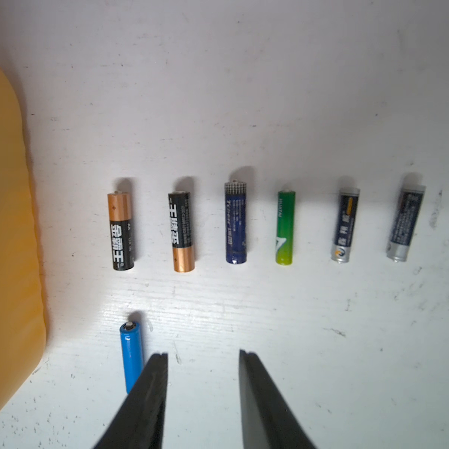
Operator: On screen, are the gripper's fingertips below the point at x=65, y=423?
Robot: no
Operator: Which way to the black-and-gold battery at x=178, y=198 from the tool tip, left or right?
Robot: left
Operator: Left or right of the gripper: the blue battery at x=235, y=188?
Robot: right
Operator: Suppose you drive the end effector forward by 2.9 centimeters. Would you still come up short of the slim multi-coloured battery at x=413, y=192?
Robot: yes
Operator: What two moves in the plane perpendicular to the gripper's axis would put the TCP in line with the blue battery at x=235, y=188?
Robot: 2.0 centimeters right, 3.9 centimeters up
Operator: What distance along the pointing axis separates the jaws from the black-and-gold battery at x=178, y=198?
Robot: ~8.0 centimeters
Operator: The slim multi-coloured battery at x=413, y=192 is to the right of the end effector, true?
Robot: yes
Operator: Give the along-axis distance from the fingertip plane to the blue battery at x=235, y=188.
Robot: ~7.7 centimeters
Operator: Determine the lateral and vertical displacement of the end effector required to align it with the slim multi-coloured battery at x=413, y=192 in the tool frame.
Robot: 11.9 centimeters right, 3.9 centimeters up
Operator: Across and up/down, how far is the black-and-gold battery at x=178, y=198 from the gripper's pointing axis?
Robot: 1.4 centimeters left, 3.2 centimeters up
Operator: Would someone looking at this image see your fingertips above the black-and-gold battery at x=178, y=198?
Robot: no
